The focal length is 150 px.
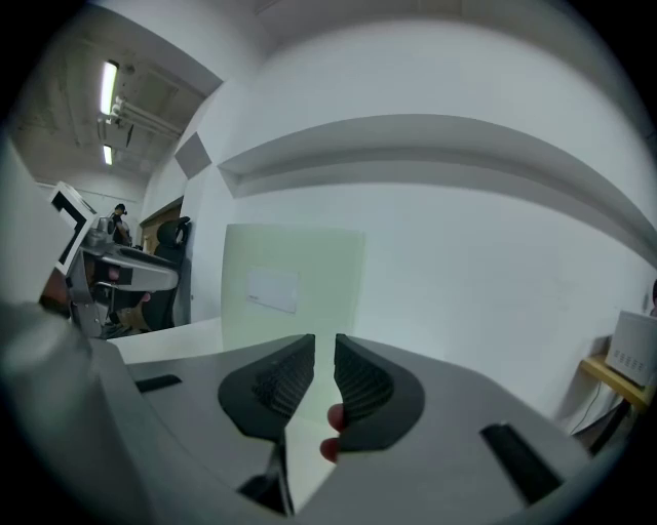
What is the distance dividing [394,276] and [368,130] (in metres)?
0.49

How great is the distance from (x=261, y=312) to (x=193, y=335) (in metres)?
0.38

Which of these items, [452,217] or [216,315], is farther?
[216,315]

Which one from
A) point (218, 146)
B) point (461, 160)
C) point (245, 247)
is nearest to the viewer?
point (245, 247)

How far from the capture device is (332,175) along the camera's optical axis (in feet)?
1.89

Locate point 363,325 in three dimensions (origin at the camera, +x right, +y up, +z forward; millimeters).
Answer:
(114, -225, 502)

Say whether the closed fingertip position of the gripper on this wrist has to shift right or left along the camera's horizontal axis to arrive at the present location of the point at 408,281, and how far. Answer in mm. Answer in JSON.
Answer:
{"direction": "right", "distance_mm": 251}

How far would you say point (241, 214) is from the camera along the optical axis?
2.514 ft

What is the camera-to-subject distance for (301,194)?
625mm

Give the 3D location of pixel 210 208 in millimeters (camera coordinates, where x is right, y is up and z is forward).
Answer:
(-646, 277, 694)

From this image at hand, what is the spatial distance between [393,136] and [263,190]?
0.63 metres

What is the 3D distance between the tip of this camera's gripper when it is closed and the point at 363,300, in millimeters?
427

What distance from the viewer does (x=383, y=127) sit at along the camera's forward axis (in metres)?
0.39

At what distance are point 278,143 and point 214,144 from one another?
1.546 feet

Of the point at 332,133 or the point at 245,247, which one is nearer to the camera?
the point at 245,247

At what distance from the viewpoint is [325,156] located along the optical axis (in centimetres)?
59.1

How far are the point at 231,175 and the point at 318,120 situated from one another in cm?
64.2

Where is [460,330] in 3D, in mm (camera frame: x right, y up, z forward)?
(413, -226, 384)

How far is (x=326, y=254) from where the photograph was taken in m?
0.19

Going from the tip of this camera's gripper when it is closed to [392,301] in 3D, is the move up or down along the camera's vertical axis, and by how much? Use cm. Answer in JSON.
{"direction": "down", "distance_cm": 8.3}

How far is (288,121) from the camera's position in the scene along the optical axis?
0.47m

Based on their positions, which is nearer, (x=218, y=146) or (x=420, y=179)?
(x=420, y=179)

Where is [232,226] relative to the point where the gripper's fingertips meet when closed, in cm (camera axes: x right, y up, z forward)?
(-16.3, 11.2, 13.4)

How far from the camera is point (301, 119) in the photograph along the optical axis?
448mm

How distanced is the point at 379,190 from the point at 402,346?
1.766 feet

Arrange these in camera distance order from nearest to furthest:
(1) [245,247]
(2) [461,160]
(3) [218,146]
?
(1) [245,247] → (2) [461,160] → (3) [218,146]

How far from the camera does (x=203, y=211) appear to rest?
66.0 centimetres
